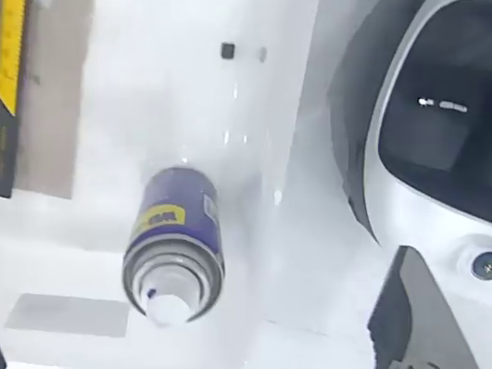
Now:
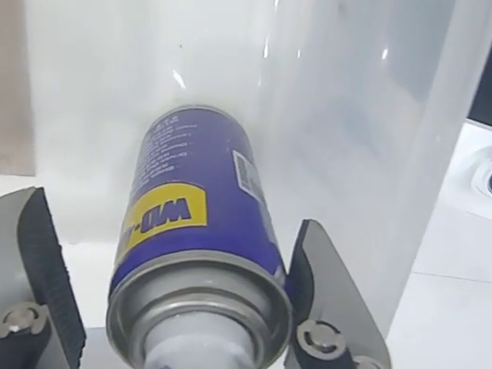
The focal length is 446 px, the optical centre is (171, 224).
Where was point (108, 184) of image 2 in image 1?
[121, 210]
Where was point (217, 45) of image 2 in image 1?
[199, 126]
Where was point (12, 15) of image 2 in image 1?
[74, 96]
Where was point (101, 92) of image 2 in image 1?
[123, 148]
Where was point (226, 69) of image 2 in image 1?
[204, 141]
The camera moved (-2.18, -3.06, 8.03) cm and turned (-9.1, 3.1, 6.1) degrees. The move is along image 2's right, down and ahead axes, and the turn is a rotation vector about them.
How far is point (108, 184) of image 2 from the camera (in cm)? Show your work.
Match in image 1: (121, 210)
Lens distortion: small
With the camera's turn undone = (121, 210) rotated by (9.1, -3.1, -6.1) degrees = (90, 145)
Parallax in y = 145 − 184 = -39 px
Pixels from centre = 145 − 224 = -79 px
Depth = (focal length × move down − pixels from centre × move ahead) / parallax = (446 × (-3.06) − (-79) × 8.03) / (-39) = (-1364.76 − (-634.37)) / (-39) = -730.39 / (-39) = 18.7 cm
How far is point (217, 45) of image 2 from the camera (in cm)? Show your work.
Match in image 1: (199, 126)
Lens distortion: small
With the camera's turn undone = (199, 126) rotated by (9.1, -3.1, -6.1) degrees = (161, 47)
Parallax in x = 161 − 217 = -56 px
Pixels from centre = 161 − 171 = -10 px
Depth = (focal length × move right − pixels from centre × move ahead) / parallax = (446 × (-2.18) − (-10) × 8.03) / (-56) = (-972.28 − (-80.3)) / (-56) = -891.98 / (-56) = 15.9 cm
